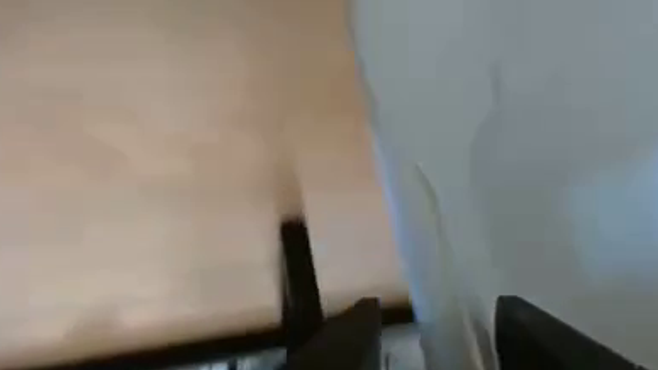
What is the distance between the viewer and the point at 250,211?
8.78 inches

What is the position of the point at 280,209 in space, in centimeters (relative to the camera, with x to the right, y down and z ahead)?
(-1.9, 1.0, 22.8)

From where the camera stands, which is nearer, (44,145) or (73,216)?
(44,145)

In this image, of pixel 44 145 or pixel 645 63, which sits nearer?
pixel 645 63

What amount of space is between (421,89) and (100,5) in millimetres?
71

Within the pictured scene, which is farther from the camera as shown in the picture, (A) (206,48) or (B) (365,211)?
(B) (365,211)

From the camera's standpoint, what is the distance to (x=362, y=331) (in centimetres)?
8.5

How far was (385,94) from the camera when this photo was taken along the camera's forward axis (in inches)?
5.34

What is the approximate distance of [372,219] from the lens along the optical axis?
25.7cm

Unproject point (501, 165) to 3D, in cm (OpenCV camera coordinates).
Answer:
(4.6, -0.5, 14.3)

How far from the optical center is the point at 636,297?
0.141 metres

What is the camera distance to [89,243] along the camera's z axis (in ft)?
0.738

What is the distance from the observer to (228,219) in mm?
227

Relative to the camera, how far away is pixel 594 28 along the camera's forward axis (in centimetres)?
12.7

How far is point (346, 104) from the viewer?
0.166m

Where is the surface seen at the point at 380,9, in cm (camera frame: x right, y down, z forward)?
(1.2, -3.8, 12.4)

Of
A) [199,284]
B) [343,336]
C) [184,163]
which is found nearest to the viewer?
[343,336]

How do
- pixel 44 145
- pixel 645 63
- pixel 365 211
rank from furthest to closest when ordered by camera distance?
pixel 365 211
pixel 44 145
pixel 645 63

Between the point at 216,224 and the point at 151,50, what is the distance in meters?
0.107

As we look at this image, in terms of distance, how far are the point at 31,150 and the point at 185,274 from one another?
0.128m

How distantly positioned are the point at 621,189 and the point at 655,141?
0.015 metres

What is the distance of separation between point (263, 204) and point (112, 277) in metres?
0.091

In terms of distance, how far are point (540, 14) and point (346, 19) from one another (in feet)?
0.147
